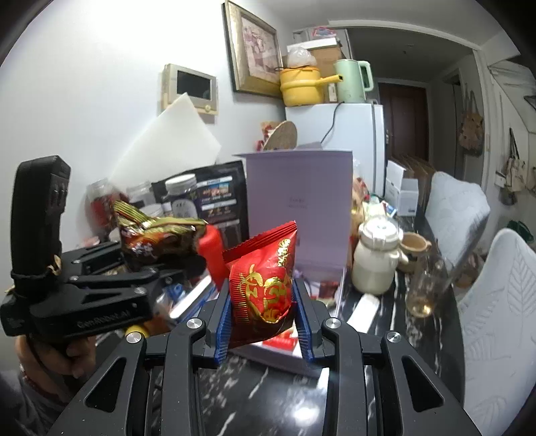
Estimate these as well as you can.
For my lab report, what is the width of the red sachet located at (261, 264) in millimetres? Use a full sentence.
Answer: The breadth of the red sachet located at (261, 264) is about 32 mm.
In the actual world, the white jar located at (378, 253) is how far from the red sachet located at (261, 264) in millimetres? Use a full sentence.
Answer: The distance from the white jar located at (378, 253) to the red sachet located at (261, 264) is 321 mm.
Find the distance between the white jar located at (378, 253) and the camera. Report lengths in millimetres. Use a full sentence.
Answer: The white jar located at (378, 253) lies at roughly 340 mm from the camera.
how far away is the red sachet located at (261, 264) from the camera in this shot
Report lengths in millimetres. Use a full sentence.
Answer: The estimated depth of the red sachet located at (261, 264) from the camera is 103 mm.
